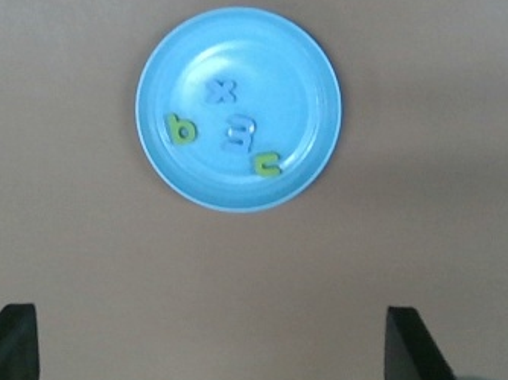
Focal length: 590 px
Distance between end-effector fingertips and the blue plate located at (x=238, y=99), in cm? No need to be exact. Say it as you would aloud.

forty-four centimetres

